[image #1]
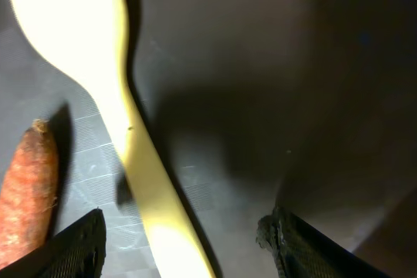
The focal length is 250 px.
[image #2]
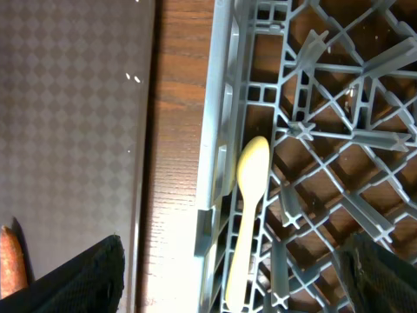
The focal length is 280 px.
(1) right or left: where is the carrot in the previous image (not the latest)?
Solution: Left
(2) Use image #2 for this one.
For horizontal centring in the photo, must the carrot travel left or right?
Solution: Right
